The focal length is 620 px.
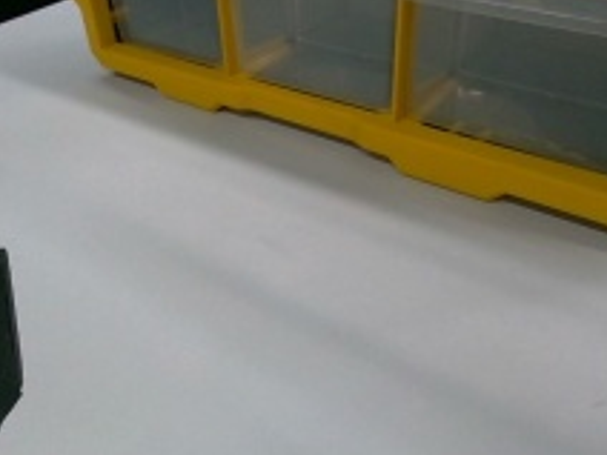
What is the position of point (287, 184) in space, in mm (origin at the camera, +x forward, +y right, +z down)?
(337, -9, -23)

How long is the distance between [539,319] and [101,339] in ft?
0.577

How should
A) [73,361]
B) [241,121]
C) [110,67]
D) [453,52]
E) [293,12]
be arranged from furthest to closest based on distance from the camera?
[110,67], [241,121], [293,12], [453,52], [73,361]

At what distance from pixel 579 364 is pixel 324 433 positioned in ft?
0.315

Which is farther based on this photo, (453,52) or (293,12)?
(293,12)

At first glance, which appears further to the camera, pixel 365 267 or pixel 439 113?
pixel 439 113

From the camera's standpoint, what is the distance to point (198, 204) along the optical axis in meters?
0.325

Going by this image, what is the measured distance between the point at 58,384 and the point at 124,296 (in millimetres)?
51

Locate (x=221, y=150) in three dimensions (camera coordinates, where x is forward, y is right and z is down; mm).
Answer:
(369, -49, -46)

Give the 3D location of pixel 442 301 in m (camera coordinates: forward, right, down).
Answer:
(0.260, 0.057, 0.031)

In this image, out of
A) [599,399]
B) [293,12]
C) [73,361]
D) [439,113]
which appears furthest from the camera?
[293,12]

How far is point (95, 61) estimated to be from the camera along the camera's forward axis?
0.494 metres

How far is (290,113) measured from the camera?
0.373 meters

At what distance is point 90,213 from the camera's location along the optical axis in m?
0.324

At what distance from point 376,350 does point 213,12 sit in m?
0.244

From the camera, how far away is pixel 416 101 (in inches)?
12.83

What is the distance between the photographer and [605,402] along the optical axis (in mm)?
217

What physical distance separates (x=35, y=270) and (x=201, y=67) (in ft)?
0.605

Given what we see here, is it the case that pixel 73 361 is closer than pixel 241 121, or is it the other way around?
pixel 73 361

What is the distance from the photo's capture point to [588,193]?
0.277 m

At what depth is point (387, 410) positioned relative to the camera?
219mm

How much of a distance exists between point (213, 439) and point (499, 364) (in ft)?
0.351

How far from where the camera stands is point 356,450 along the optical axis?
0.206m
